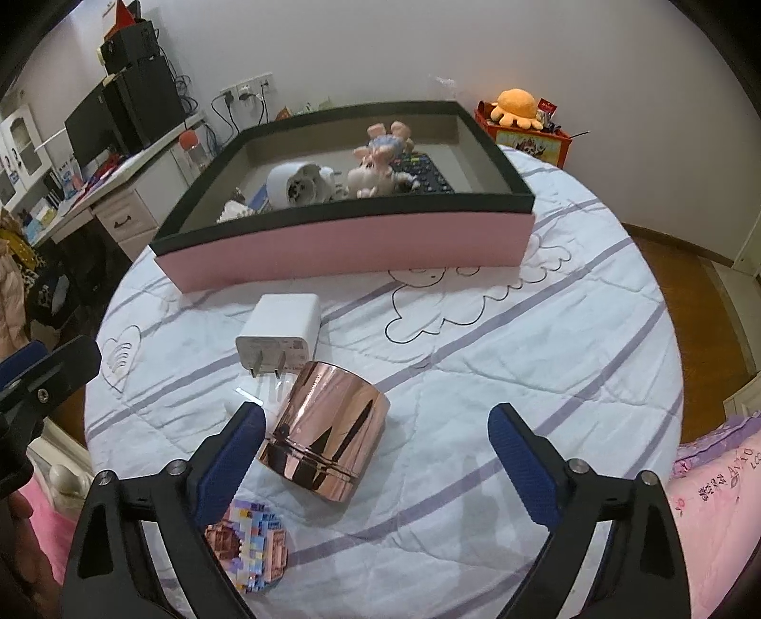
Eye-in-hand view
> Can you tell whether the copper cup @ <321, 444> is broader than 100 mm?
no
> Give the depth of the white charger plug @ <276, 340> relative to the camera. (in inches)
5.6 in
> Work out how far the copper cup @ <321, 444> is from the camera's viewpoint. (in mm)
108 mm
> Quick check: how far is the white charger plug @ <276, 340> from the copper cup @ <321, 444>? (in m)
0.059 m
